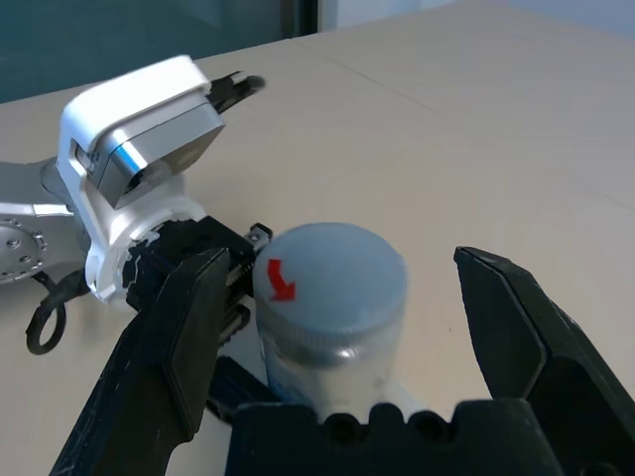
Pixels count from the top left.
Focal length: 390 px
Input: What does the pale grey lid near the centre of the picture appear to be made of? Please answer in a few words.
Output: It appears to be plastic.
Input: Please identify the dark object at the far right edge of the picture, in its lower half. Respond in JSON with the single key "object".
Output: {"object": "gripper finger"}
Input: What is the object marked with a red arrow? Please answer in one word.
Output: Bottle
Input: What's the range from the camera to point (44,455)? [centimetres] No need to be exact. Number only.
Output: 21
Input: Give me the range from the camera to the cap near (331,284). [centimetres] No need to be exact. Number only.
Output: 12
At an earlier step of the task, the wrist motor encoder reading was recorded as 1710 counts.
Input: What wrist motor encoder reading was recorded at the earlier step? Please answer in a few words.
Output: 1710 counts
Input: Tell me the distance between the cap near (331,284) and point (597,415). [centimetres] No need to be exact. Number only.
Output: 7
